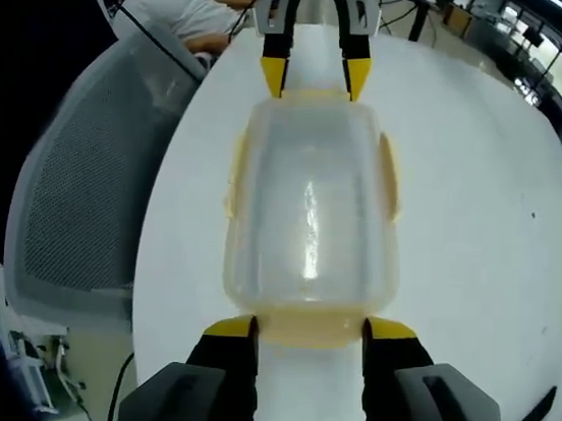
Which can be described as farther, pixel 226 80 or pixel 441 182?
pixel 226 80

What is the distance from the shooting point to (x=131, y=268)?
28.3cm

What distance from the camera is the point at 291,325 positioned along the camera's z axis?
0.108 m

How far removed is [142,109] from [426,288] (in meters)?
0.435

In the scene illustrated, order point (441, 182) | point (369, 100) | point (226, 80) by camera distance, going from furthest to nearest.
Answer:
point (226, 80)
point (369, 100)
point (441, 182)

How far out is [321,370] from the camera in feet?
0.492

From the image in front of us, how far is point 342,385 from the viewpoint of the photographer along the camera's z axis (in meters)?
0.141

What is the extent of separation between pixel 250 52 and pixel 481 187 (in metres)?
0.456

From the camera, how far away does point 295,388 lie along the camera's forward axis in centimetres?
14.5

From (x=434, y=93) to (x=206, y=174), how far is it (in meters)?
0.385

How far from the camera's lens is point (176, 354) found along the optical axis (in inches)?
6.55

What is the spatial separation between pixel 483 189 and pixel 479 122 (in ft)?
0.531

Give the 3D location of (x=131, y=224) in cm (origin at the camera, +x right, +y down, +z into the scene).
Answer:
(-23.2, 1.7, 27.5)

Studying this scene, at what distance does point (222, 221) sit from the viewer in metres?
0.212

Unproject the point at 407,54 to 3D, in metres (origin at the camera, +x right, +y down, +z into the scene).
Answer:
(0.261, -0.356, 0.320)

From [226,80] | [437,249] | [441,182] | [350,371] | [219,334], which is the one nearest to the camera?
[219,334]

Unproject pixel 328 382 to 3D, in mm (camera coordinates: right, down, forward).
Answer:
(38, 155, 144)

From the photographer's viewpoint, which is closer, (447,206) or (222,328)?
(222,328)

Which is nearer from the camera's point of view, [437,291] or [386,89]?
[437,291]

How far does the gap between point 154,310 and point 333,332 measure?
0.624ft

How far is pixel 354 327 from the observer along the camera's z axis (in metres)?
0.102

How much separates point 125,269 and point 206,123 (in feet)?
0.841

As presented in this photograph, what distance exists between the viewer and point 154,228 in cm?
22.0
